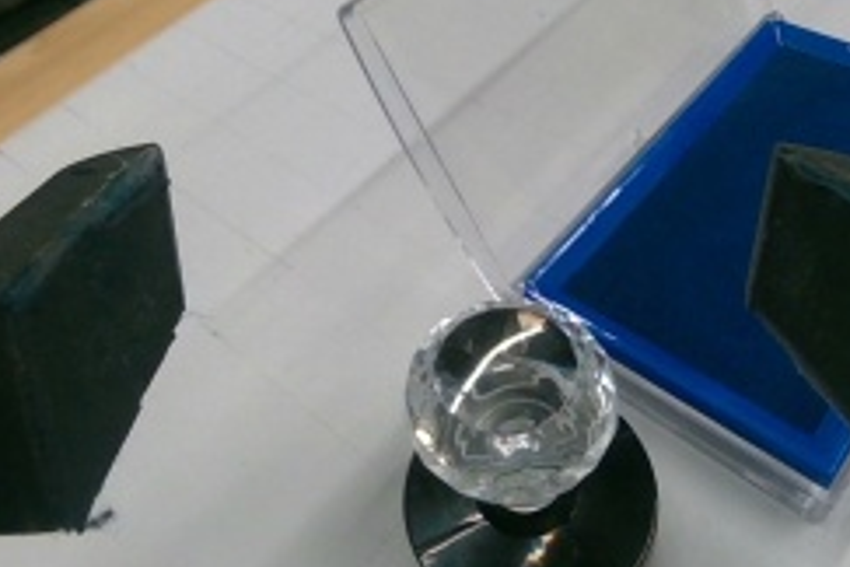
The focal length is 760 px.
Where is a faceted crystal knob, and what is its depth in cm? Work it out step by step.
Pixel: (512, 397)
Endpoints: (437, 476), (583, 329)
Size in the image = √((583 - 437)² + (476 - 329)²) = 207 px
True size ≈ 3.5 cm
Distance from the camera = focal length · true size / size in the image = 760 · 3.5 / 207 = 12.9 cm
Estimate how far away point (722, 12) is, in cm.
25.2
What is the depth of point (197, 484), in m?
0.20
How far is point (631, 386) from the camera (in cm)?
18.6
